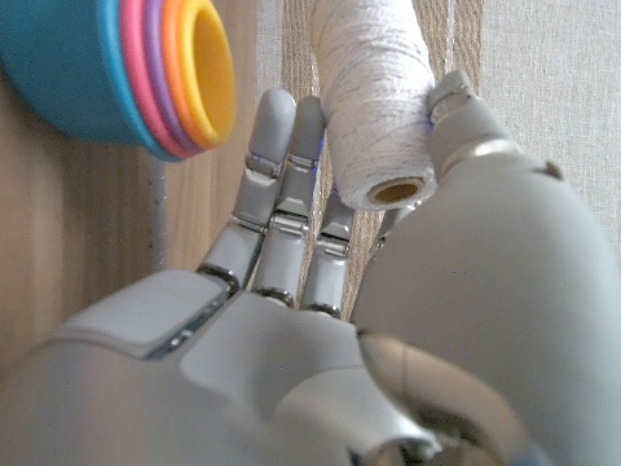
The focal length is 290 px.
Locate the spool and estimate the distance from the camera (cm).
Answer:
[371,89], 10.7 cm

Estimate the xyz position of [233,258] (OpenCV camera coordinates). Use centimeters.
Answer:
(-2.5, 0.8, 10.0)

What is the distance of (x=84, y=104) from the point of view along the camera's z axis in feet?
0.36

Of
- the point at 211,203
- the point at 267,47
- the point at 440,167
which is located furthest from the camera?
the point at 267,47

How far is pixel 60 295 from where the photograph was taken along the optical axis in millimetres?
131

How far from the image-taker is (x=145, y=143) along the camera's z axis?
11.8cm

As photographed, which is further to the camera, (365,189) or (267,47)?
(267,47)

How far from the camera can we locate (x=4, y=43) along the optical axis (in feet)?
0.34

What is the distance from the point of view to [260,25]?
0.45 m

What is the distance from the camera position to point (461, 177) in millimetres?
72

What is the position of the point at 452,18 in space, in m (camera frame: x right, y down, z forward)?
(0.224, -0.311, 0.436)

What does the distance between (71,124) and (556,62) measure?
61.9 centimetres

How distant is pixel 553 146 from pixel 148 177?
1.834ft

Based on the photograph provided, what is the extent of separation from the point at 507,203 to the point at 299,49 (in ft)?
1.52

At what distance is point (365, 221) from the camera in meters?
0.44

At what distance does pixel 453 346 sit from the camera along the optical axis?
5.3 cm

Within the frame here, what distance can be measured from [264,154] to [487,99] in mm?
472

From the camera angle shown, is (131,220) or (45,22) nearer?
(45,22)
